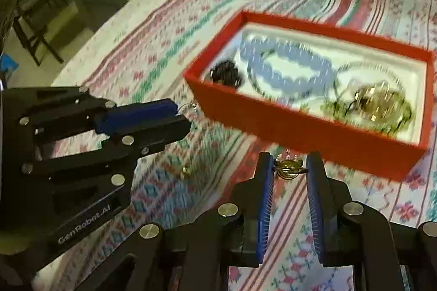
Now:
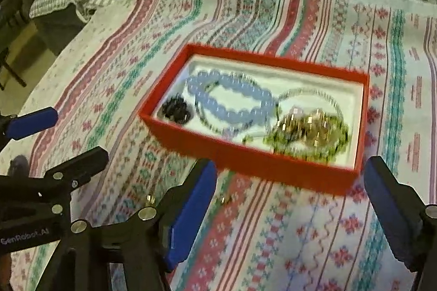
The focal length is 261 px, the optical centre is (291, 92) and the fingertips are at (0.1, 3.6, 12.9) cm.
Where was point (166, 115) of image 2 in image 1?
[214, 79]
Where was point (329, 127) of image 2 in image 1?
[390, 103]
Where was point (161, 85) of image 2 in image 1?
[211, 51]
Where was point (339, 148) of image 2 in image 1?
[402, 124]
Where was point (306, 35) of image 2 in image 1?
[362, 16]
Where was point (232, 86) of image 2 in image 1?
[288, 55]
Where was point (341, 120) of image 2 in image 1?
[404, 97]
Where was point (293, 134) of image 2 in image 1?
[352, 107]
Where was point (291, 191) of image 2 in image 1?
[345, 171]
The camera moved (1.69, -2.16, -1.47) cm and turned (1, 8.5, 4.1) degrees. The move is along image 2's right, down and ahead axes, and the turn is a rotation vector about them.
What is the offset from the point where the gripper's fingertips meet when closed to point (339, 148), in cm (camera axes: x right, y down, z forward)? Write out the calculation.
In image 1: (402, 124)
Lens distortion: small
With the camera's turn undone = (402, 124) rotated by (-1, -8.5, -4.1) degrees = (361, 121)
Shift in y = 121 - 148 = -27 px
Pixels from centre = 121 - 92 = 29 px
Depth = (focal length · move down - pixels from centre · move ahead) / shift = (261 · (-2.16) - 29 · (-1.47)) / (-27) = (-563.76 - (-42.63)) / (-27) = -521.13 / (-27) = 19.3 cm
Right of the camera ≈ 3.7 cm
Down from the camera ≈ 4.3 cm
Offset = (right, down, depth) - fingertips = (3.7, 4.3, 19.3) - (0.1, 3.6, 12.9) = (3.6, 0.7, 6.4) cm
Between the fingers? no
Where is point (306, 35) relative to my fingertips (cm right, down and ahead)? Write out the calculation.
In image 1: (362, 16)
Lens distortion: too large to triangulate
Estimated depth ≈ 34.5 cm
Right of the camera = (x - centre x) · depth / focal length = (306 - 291) · 34.5 / 261 = 2.0 cm
Down from the camera = (y - centre y) · depth / focal length = (35 - 92) · 34.5 / 261 = -7.5 cm
Offset = (right, down, depth) - fingertips = (2.0, -7.5, 34.5) - (0.1, 3.6, 12.9) = (1.9, -11.1, 21.6) cm
Between the fingers? no
